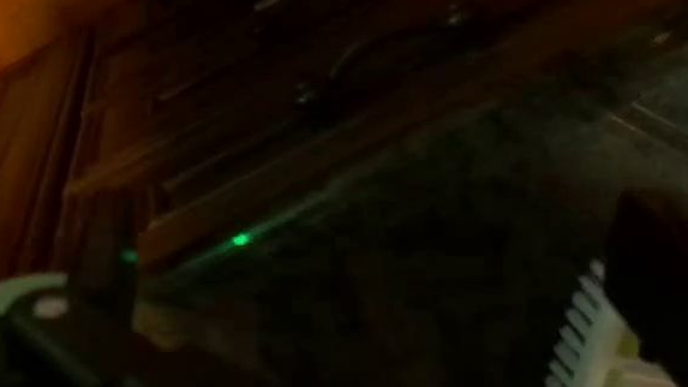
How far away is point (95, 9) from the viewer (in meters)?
1.171

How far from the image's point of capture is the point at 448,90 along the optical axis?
333mm

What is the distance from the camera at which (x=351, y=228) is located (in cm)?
29.0

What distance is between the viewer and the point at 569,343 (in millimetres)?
317

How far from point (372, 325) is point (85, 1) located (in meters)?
0.981

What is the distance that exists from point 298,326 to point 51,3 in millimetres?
986

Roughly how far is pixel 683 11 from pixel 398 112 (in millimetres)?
101

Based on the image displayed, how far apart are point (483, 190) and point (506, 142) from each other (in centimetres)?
1.7

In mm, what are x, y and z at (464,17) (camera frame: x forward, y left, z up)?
(431, -56, 85)

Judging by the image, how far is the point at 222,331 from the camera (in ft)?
0.961

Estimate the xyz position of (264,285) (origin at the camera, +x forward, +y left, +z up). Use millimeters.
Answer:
(291, 26, -30)

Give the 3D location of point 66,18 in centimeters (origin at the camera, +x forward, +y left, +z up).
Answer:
(116.6, 38.2, 24.1)

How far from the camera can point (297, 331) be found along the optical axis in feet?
0.982

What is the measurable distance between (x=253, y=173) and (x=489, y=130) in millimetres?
103

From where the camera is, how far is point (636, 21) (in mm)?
302

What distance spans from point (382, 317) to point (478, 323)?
3.3 cm

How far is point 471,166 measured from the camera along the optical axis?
292 mm

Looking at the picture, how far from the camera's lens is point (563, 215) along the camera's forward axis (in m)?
0.304
